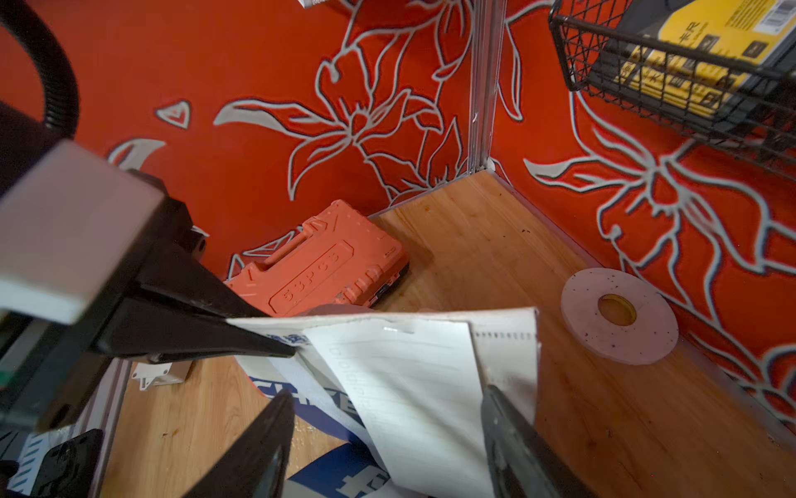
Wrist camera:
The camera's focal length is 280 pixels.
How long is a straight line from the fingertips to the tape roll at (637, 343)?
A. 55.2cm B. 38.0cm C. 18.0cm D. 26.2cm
B
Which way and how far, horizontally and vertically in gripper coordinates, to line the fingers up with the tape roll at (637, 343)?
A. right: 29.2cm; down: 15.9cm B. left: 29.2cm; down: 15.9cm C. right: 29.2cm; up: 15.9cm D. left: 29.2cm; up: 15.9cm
A
